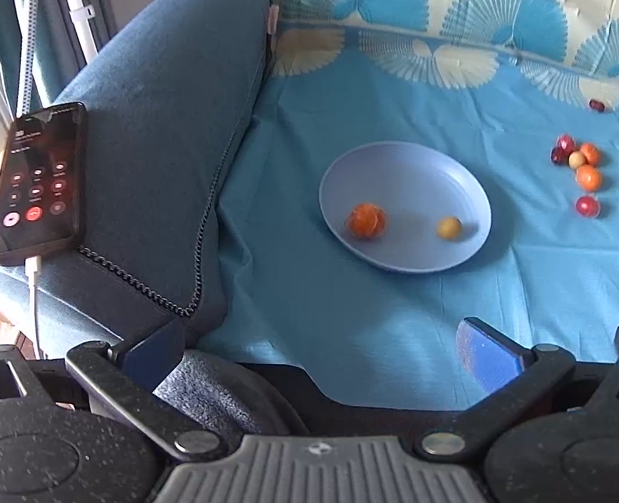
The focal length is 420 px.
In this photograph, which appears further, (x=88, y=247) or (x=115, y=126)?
(x=115, y=126)

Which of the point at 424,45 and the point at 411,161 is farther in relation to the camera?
the point at 424,45

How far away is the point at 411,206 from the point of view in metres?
0.483

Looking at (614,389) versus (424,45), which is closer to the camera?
(614,389)

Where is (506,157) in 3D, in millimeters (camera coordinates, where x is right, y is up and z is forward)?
(286, 132, 548)

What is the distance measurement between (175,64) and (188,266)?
0.232 meters

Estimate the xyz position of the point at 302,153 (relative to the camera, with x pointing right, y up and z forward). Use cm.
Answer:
(-1.0, 12.8, 54.1)

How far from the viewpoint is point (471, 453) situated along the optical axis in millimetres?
59

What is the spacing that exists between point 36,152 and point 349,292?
12.57 inches

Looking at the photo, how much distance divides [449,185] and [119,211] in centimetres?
38.1

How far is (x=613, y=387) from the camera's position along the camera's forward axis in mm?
68

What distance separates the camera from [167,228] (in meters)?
0.341

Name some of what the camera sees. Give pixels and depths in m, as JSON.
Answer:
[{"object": "blue armrest", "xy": [166, 113], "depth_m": 0.375}, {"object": "phone", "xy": [37, 175], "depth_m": 0.275}, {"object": "orange fruit", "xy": [366, 222], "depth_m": 0.436}, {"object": "small yellow fruit", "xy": [448, 227], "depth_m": 0.447}, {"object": "pale blue plate", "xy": [470, 202], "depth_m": 0.475}]

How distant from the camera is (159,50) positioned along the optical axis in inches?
16.43

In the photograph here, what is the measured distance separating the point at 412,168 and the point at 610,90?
55.9 centimetres

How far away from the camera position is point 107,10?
882mm

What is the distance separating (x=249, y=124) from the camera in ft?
1.935

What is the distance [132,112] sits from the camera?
350mm
